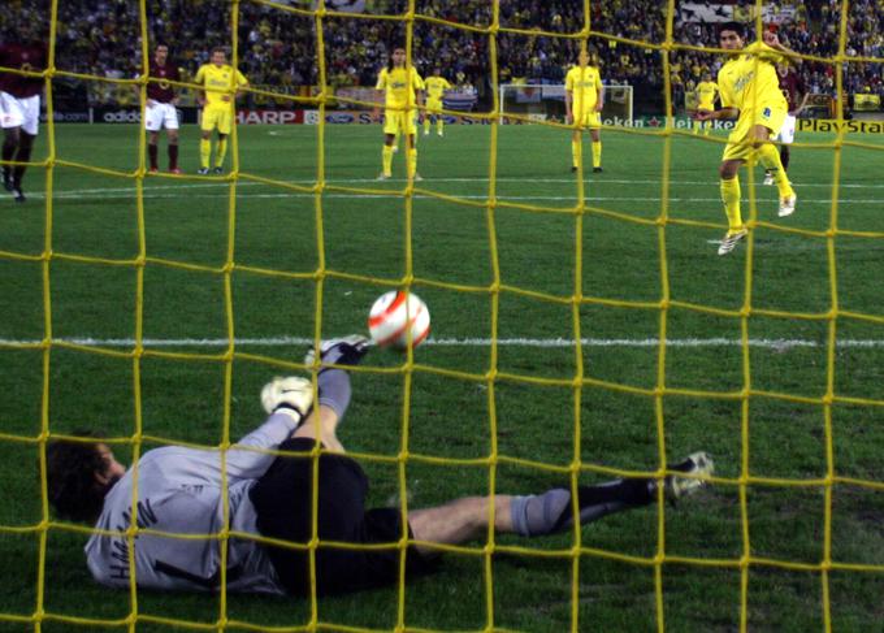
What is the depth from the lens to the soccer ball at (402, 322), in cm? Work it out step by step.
Edges: (367, 318), (430, 318)
Actual size parallel to the image plane: about 23.9 cm
Apparent size = 430 - 367 = 63 px
Focal length: about 1240 px
Distance from the camera = focal length * actual size / apparent size = 1240 * 23.9 / 63 = 470.4 cm
